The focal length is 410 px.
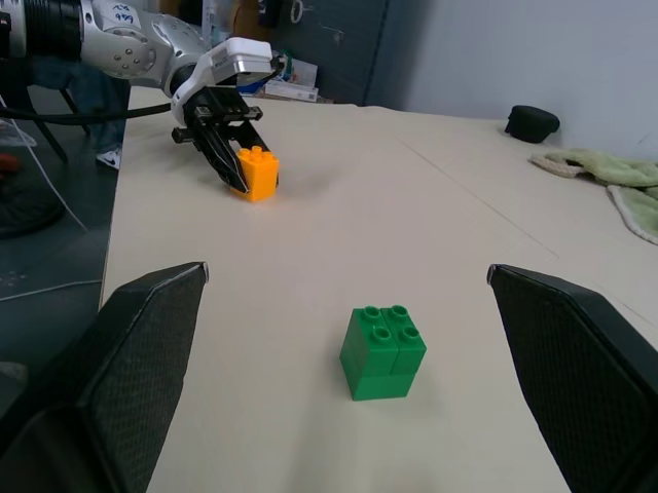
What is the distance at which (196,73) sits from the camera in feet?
1.185

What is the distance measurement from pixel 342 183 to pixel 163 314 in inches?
14.84

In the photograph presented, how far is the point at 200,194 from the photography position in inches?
14.27

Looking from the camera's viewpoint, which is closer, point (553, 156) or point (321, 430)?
point (321, 430)

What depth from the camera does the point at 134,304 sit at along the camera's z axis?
0.069 metres

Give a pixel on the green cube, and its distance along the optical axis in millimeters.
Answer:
(381, 353), 193 millimeters

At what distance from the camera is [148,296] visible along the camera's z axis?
0.234 ft

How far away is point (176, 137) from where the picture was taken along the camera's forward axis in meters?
0.384

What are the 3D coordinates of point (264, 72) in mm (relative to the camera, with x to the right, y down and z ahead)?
(-54, -149, 352)

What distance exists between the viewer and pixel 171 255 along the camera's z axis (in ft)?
0.930

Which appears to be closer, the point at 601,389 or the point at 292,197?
the point at 601,389

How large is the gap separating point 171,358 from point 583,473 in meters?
0.075

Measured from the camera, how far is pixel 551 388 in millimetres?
74

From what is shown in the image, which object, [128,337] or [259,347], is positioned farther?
[259,347]

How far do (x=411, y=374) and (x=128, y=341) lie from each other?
0.169m

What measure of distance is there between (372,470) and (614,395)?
142 mm

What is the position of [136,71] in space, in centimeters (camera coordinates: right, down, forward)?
(-17.9, -16.2, 37.7)

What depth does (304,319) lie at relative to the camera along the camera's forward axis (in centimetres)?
25.0
